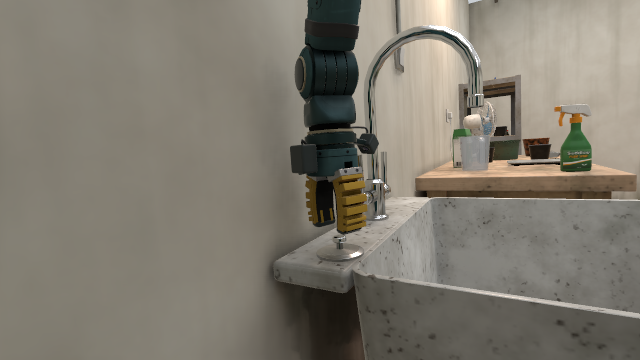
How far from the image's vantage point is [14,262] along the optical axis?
7.89 inches

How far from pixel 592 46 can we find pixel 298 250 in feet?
14.527

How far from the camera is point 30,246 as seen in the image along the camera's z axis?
207 mm

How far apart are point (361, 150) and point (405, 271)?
255 mm

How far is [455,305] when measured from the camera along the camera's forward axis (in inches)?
12.15

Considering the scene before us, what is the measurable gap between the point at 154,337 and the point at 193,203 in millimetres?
128

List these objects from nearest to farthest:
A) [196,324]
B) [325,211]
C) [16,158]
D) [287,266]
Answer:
[16,158]
[196,324]
[287,266]
[325,211]

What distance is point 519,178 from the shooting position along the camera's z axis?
1011mm

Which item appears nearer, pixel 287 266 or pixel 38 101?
pixel 38 101

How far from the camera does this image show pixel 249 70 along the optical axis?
0.395m

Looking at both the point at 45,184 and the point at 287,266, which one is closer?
the point at 45,184

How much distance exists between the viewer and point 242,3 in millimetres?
385

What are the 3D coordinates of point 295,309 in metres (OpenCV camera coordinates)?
(-0.038, 0.202, 0.477)

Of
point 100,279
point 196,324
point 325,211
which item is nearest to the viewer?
point 100,279

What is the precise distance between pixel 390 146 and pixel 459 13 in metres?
2.604

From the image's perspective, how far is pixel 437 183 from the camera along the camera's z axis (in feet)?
3.743

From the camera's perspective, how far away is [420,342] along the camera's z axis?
1.097 ft

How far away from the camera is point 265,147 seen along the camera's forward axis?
1.379 ft

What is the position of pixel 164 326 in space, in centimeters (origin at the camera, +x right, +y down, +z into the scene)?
(-14.7, 13.9, 29.0)

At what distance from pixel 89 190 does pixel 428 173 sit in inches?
49.65

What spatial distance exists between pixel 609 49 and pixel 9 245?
4.719m

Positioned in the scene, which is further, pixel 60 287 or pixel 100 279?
pixel 100 279

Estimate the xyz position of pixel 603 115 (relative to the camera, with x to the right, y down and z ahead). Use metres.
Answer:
(3.100, -0.705, 3.347)
